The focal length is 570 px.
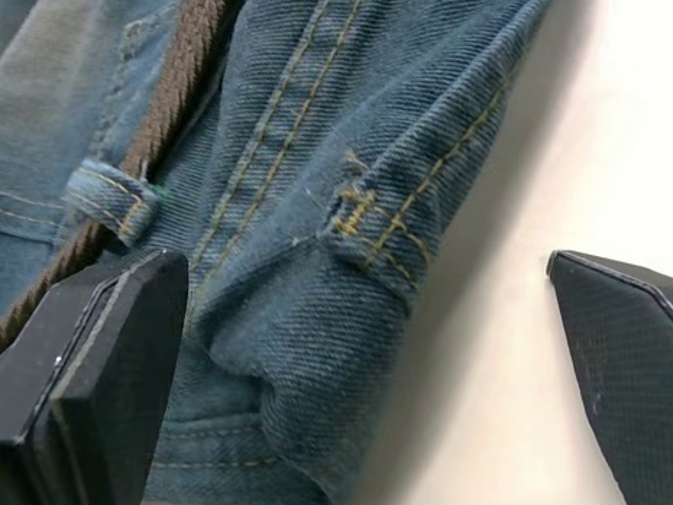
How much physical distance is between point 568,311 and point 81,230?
4.67 inches

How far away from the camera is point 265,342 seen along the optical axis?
3.60 inches

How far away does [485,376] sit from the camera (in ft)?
0.337

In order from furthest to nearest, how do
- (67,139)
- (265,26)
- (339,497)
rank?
(67,139)
(265,26)
(339,497)

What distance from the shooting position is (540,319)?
0.335ft

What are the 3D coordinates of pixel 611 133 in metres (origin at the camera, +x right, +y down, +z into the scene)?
(0.052, -0.022, 0.107)

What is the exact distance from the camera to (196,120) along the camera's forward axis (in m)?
0.142

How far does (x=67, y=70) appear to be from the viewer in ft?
0.712

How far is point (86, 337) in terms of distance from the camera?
0.065m

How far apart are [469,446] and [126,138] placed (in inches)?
5.06

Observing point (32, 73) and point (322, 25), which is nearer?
point (322, 25)

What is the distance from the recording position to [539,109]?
0.116 meters

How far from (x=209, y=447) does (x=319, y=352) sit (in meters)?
0.041

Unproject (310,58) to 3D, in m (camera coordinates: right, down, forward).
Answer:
(-0.006, -0.042, 0.123)

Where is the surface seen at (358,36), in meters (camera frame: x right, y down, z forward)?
(0.004, -0.046, 0.121)

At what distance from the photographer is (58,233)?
0.536 ft

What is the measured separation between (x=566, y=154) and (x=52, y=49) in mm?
204

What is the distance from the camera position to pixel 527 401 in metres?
0.098

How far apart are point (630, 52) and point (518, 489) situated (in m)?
0.084

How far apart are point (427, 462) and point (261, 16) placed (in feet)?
0.329

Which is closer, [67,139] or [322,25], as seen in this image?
[322,25]

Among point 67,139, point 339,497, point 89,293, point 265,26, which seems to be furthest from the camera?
point 67,139

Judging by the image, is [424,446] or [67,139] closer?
[424,446]
